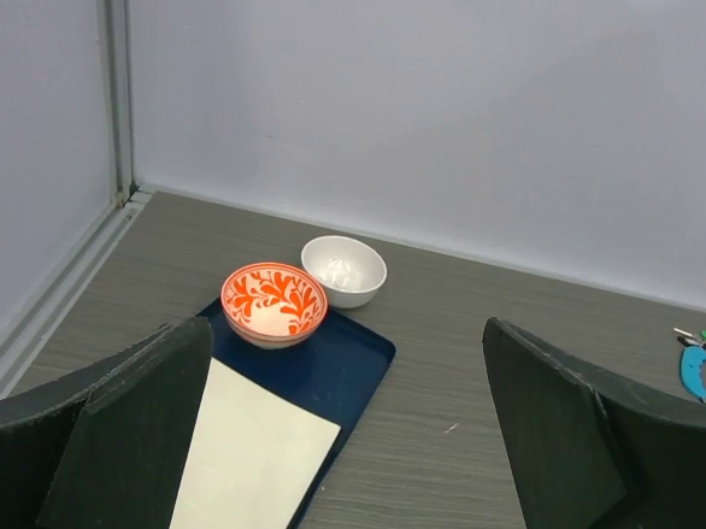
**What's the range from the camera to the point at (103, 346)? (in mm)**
around 475 millimeters

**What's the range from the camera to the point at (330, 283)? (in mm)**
around 619 millimeters

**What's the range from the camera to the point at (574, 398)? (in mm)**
around 90 millimeters

